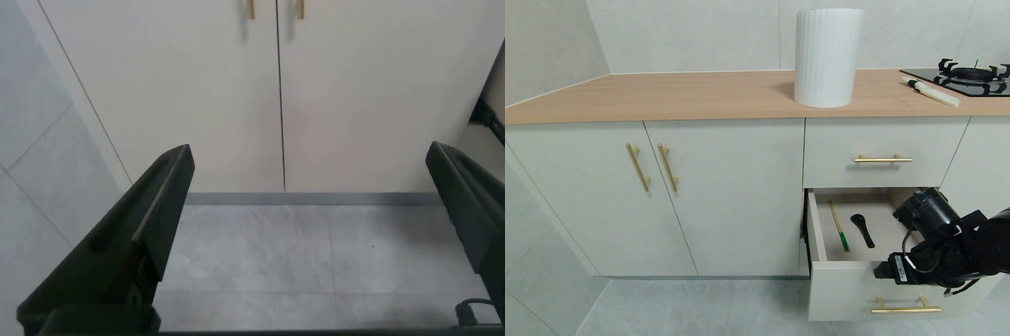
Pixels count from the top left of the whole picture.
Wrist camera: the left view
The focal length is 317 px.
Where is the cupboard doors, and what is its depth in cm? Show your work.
Position in the image: (368, 76)
Edge pixels: (281, 90), (480, 90)
Span in the image = 480 − 281 = 199 px
True span ≈ 40.6 cm
Distance = focal length × true span / span in the image = 317 × 40.6 / 199 = 64.7 cm
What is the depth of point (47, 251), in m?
0.600
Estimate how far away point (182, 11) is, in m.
0.539
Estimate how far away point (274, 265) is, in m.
0.836
